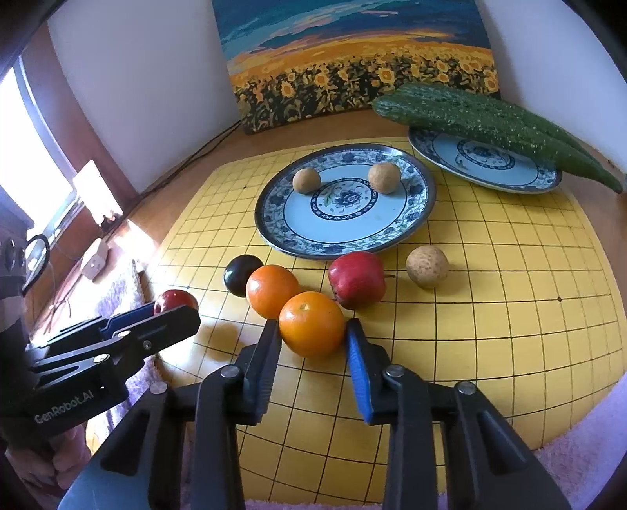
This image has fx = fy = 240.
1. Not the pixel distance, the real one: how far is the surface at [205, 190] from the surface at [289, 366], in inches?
About 9.8 inches.
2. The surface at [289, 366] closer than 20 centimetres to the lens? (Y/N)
Y.
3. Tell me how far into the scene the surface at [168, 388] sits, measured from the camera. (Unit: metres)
About 0.063 metres.
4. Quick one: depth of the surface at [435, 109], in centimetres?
About 16.7 centimetres.
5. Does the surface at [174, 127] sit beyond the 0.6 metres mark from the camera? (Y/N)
N.
